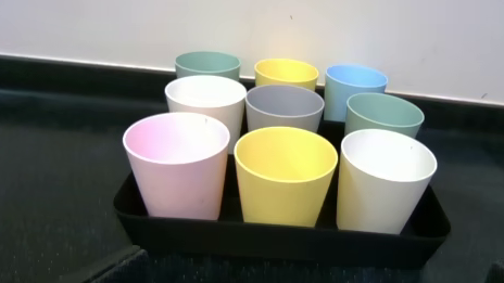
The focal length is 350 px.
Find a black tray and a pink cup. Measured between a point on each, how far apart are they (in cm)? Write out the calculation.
Black tray: pixel (227, 236), depth ≈ 26.2 cm
Pink cup: pixel (174, 141), depth ≈ 28.3 cm
Offset across the image ≈ 8.7 cm
Depth offset = 28.3 - 26.2 = 2.1 cm
Straight-line distance = √(offset across the image² + depth offset²) = √(8.7² + 2.1²) = 8.9 cm
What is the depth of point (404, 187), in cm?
24.4
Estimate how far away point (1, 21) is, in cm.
43.2
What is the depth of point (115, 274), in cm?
8.8
